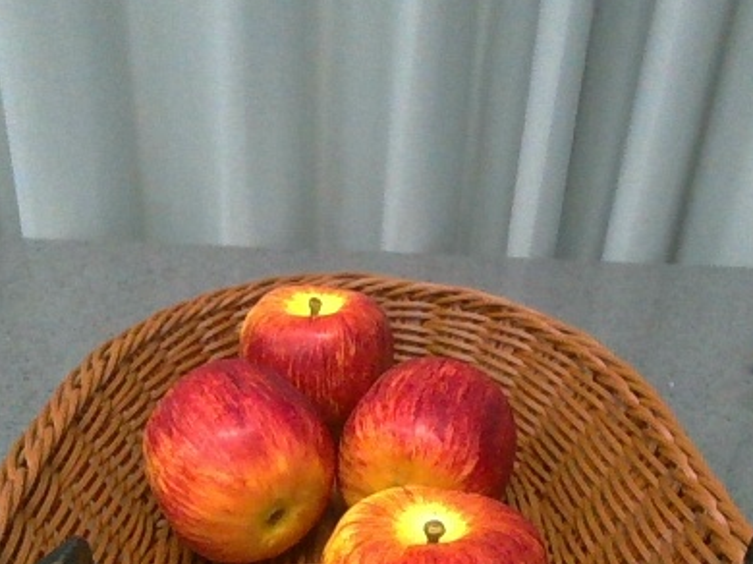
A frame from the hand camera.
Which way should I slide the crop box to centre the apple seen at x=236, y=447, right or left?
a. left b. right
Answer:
a
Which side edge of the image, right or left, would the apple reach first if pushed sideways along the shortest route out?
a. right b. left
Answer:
b
